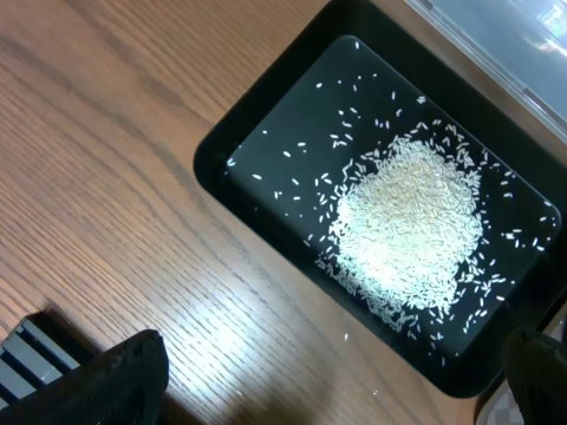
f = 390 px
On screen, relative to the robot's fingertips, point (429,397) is lower.
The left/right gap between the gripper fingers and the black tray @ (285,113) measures 4.0cm left.
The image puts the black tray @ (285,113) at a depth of 31.4cm.
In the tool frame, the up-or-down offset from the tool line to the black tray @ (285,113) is 0.7cm up.
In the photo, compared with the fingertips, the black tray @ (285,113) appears higher.
